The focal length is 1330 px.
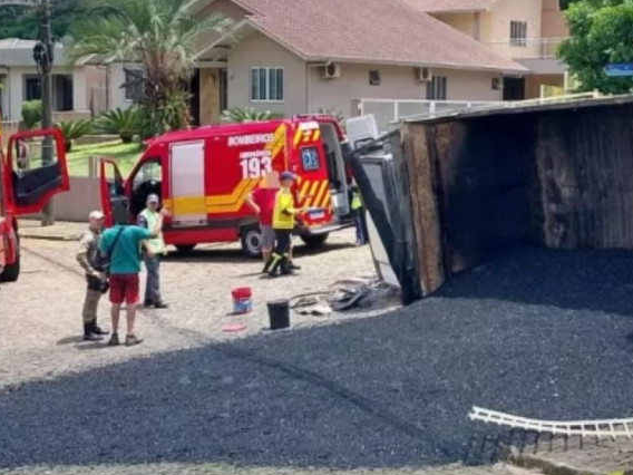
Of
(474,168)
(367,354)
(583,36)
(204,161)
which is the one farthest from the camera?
(583,36)

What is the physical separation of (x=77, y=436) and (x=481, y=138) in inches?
278

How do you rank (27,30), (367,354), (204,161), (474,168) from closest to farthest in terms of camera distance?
(367,354)
(474,168)
(204,161)
(27,30)

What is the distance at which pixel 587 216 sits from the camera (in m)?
15.1

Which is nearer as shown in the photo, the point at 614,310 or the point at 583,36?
the point at 614,310

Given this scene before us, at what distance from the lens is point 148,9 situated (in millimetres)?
36099

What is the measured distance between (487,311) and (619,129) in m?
2.75

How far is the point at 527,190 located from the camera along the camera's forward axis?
15.8 metres

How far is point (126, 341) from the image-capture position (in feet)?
50.6

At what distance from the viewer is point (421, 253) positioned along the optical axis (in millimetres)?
15285

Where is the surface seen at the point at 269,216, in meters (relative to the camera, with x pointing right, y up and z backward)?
(-0.76, 0.33, -21.21)

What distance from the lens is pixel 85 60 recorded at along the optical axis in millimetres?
38979

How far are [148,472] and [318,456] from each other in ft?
3.93

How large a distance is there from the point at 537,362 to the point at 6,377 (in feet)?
18.3

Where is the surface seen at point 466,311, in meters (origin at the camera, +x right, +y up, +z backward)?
(1.51, -0.75, -13.45)

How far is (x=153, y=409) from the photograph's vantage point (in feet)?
36.0

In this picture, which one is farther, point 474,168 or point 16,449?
point 474,168

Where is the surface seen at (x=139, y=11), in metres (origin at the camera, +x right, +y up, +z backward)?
(-4.84, 6.18, -36.19)

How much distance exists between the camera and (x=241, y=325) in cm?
1649

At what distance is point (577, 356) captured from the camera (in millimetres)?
11257

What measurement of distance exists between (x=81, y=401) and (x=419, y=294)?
5.10m

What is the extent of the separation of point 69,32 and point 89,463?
29.4 m

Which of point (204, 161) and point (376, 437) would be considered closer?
point (376, 437)
